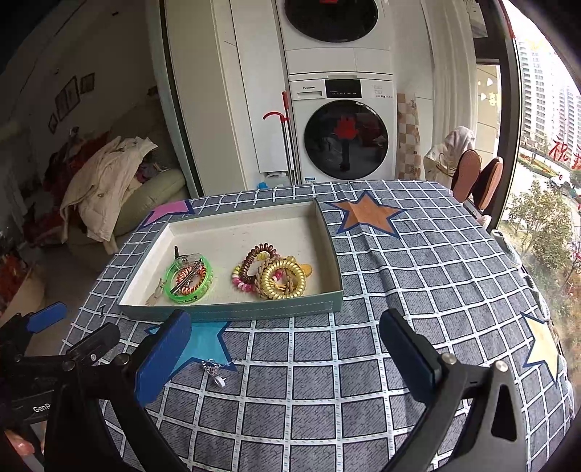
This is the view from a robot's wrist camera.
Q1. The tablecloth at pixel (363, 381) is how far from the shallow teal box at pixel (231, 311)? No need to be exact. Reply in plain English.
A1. About 15 centimetres apart.

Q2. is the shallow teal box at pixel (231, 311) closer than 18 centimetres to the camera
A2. nope

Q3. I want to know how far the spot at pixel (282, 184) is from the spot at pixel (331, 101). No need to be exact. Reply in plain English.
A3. It comes to 62 centimetres.

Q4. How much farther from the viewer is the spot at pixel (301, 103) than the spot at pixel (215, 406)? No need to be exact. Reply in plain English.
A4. Close to 88 centimetres.

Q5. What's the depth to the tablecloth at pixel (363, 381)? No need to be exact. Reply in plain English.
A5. About 17 centimetres from the camera.

